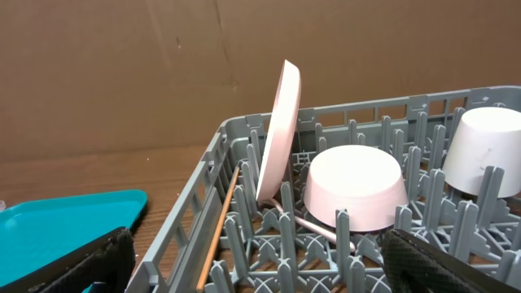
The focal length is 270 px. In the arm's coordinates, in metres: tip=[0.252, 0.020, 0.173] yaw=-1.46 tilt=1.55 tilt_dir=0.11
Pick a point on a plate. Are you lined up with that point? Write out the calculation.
Plate: pixel (279, 129)
Spot straight below the gripper: below the image
Gap right in the image ≈ 0.016 m
Gap up in the image ≈ 0.175 m
Image right, in the arm's axes = (cos(yaw), sin(yaw)) = (cos(-1.46), sin(-1.46)) = (0.111, -0.994)
Image up, in the arm's axes = (-sin(yaw), cos(yaw)) = (0.994, 0.111)
Move = gap right * image right + gap up * image up = 0.016 * (0.111, -0.994) + 0.175 * (0.994, 0.111) = (0.176, 0.004) m
Goal = tip + move = (0.252, 0.020) + (0.176, 0.004) = (0.428, 0.024) m
Distance to move = sqrt(0.176^2 + 0.004^2) = 0.176 m
Lined up (within 0.02 m)? 0.176 >= 0.02, so no
